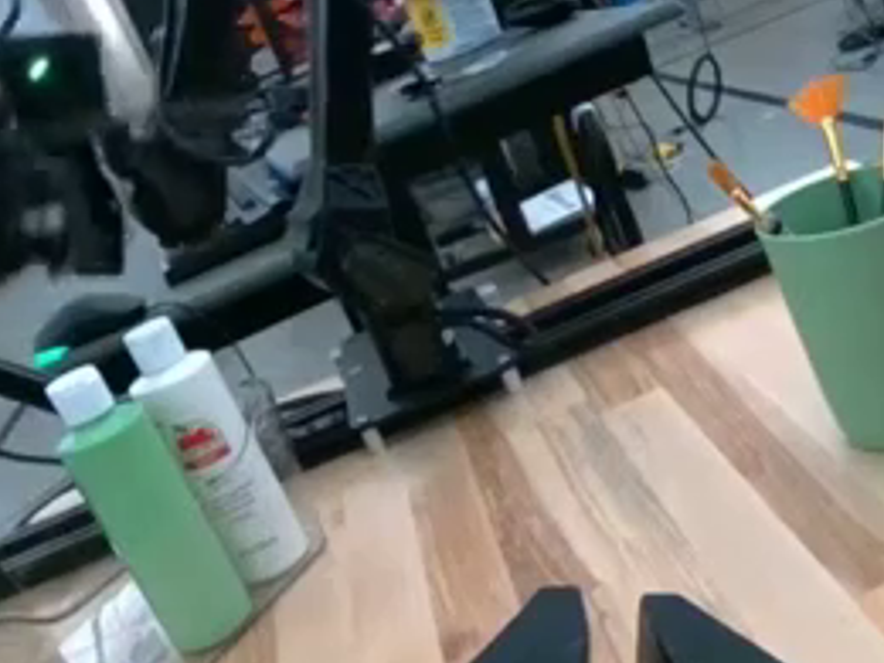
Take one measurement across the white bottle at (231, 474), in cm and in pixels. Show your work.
True span ≈ 16.2 cm
Edges: (142, 328), (287, 566)
Apparent span = sqrt((287 - 142)^2 + (566 - 328)^2) = 279 px
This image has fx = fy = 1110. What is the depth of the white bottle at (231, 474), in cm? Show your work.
Depth = focal length * true span / apparent span = 1110 * 16.2 / 279 = 64.5 cm
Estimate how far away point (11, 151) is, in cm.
57.8
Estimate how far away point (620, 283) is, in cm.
85.5
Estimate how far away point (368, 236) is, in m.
0.745
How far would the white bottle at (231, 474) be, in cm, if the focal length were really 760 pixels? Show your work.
Depth = focal length * true span / apparent span = 760 * 16.2 / 279 = 44.1 cm
